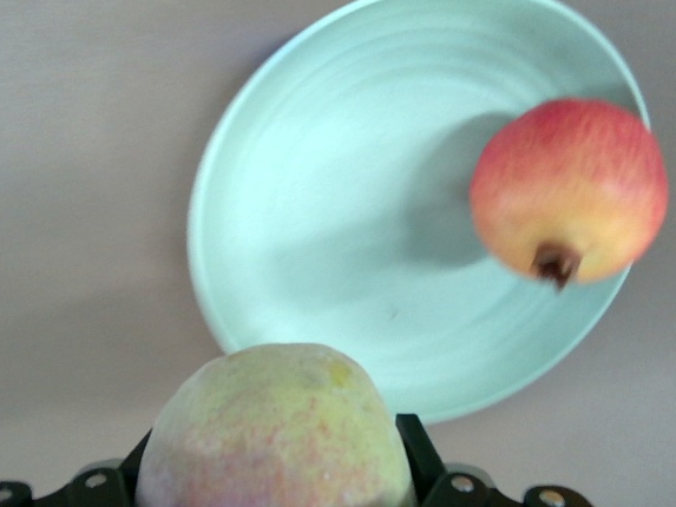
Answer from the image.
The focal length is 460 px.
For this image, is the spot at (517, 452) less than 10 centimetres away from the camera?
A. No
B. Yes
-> A
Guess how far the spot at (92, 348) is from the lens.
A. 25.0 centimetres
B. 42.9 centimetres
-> A
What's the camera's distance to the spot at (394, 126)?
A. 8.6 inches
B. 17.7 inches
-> A
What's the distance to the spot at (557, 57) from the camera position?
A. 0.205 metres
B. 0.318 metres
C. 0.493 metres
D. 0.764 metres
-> A
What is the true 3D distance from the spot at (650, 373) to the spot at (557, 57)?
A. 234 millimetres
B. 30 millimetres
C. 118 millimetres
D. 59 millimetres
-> A
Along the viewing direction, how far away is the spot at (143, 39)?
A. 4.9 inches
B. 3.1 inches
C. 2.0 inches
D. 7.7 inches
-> D
